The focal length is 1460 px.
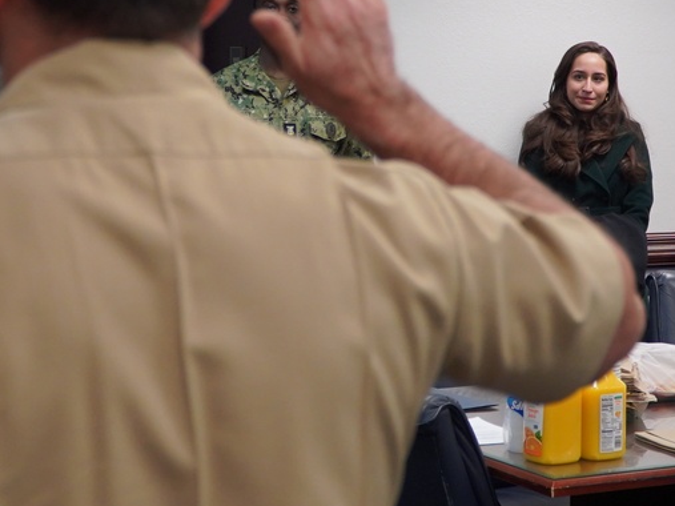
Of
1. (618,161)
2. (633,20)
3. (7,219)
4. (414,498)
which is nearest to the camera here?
(7,219)

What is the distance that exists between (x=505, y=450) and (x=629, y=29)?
3622 millimetres

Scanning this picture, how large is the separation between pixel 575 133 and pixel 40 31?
442 centimetres

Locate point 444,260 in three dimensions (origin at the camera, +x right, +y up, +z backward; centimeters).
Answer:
(8, -1, -105)

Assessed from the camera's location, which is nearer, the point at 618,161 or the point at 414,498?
the point at 414,498

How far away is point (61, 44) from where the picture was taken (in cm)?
102

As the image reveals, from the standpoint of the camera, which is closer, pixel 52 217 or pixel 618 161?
pixel 52 217

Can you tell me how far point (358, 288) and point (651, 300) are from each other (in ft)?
11.3

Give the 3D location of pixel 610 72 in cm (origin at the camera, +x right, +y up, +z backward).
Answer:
(100, 66, -537)

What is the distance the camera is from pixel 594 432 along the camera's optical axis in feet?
9.87

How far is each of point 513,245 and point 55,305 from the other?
13.4 inches

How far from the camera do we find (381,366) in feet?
3.47

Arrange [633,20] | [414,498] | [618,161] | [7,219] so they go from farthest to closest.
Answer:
[633,20] > [618,161] > [414,498] > [7,219]

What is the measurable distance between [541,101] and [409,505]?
347 centimetres

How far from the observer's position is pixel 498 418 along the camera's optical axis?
11.3ft

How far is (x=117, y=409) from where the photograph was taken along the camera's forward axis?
964 mm

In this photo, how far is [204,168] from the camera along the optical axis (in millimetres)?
1008

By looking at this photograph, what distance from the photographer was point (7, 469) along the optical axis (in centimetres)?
95

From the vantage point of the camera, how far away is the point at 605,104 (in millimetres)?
5329

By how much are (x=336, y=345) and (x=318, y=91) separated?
0.93 ft

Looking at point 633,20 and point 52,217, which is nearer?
point 52,217

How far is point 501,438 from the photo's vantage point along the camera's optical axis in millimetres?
3191

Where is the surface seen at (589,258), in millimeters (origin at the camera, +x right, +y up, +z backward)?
(188, -4, -1103)
